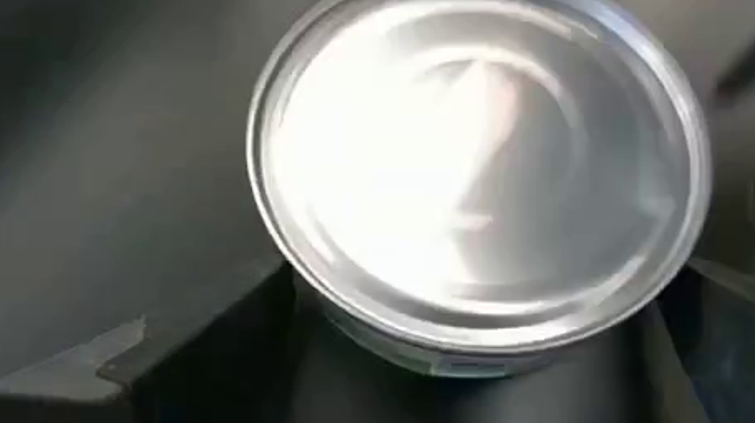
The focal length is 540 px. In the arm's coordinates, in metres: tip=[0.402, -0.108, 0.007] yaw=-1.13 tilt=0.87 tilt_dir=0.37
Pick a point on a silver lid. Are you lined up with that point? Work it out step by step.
Silver lid: at (478, 146)
Where the gripper would land if lowered straight down: (479, 273)
Offset right in the image ≈ -0.003 m
Offset up in the image ≈ 0.014 m
Image right, in the arm's axes = (cos(yaw), sin(yaw)) = (cos(-1.13), sin(-1.13)) = (0.427, -0.904)
Image up, in the arm's axes = (-sin(yaw), cos(yaw)) = (0.904, 0.427)
Move = offset right × image right + offset up × image up = -0.003 × (0.427, -0.904) + 0.014 × (0.904, 0.427) = (0.011, 0.009) m
New position = tip + move = (0.402, -0.108) + (0.011, 0.009) = (0.413, -0.099) m
Distance to move = √(0.011² + 0.009²) = 0.014 m
Lined up (within 0.02 m)? 0.014 < 0.02, so yes
